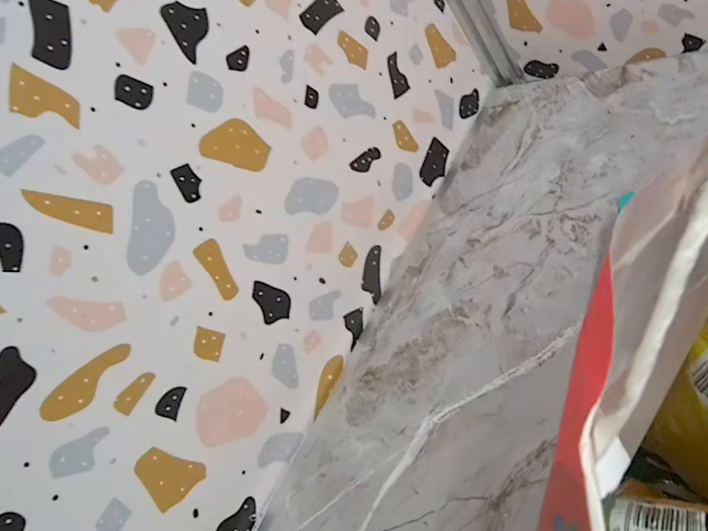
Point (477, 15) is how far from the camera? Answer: The range from the camera to point (477, 15) is 78cm.
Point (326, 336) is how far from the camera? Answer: The range from the camera to point (326, 336) is 68cm.
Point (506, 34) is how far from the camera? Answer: The range from the camera to point (506, 34) is 79cm.
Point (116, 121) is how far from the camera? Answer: The range from the camera to point (116, 121) is 55cm.
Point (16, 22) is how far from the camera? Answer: The range from the camera to point (16, 22) is 51cm.
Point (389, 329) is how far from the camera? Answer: The range from the camera to point (389, 329) is 64cm.
